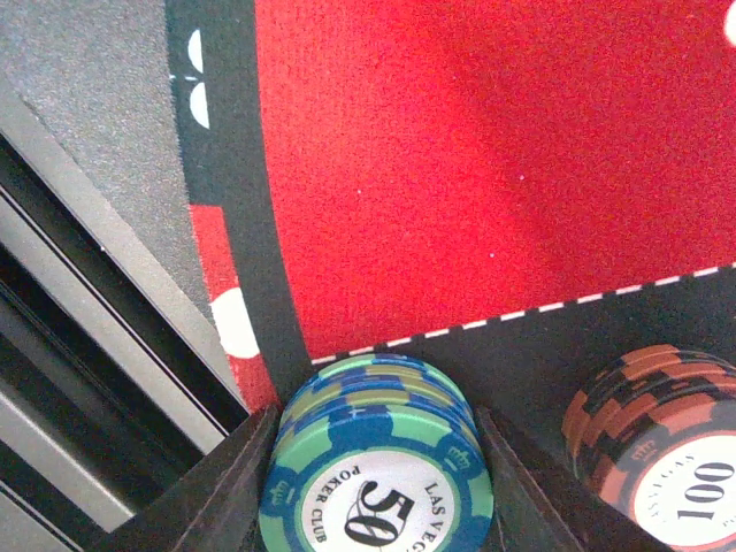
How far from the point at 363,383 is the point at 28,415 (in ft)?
0.242

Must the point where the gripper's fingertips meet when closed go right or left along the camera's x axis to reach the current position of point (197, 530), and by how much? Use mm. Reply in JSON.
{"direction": "left", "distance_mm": 24}

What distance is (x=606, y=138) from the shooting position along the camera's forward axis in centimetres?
7.8

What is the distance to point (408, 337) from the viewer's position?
89 mm

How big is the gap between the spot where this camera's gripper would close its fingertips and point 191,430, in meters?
0.041

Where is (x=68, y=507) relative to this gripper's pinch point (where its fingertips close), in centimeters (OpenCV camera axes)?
(-7.0, 1.9, 0.6)

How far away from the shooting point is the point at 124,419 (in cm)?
9.8

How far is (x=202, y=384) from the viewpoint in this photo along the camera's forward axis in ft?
0.315

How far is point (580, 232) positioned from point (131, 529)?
84 mm

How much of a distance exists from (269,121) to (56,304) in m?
0.057

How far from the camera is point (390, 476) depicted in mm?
73

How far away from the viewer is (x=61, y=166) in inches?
3.19

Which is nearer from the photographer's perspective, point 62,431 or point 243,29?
point 243,29

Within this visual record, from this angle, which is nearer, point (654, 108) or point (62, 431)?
point (654, 108)

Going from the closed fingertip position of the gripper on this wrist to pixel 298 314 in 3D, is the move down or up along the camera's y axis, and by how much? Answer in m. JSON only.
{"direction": "up", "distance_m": 0.026}

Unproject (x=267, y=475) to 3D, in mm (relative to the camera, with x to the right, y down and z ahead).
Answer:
(-16, 33, 75)

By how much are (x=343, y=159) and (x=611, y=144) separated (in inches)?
1.85

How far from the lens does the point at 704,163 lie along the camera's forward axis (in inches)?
3.13

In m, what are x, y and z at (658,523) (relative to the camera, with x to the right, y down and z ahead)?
(0.056, 0.047, 0.084)

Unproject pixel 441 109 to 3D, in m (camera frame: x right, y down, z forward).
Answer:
(0.013, -0.028, 0.075)

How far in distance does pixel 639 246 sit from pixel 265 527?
0.085 metres

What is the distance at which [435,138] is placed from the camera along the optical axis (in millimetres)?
77

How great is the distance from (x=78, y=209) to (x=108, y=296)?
0.057 ft

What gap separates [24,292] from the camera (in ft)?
0.290
